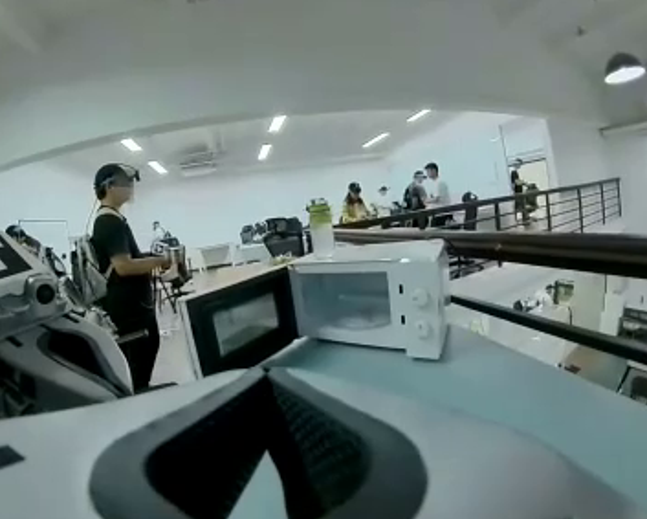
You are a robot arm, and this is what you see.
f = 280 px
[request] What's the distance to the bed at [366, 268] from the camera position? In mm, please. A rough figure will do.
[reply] can't see any bed
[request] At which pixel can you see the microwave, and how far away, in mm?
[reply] [376, 296], 756 mm
